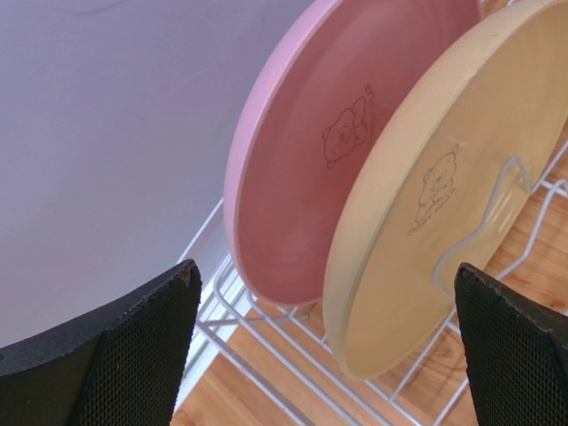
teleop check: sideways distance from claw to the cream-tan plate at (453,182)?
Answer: It comes to 65 millimeters right.
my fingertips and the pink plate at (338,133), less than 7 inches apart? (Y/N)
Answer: Y
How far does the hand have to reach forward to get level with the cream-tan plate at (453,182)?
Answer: Close to 90 millimeters.
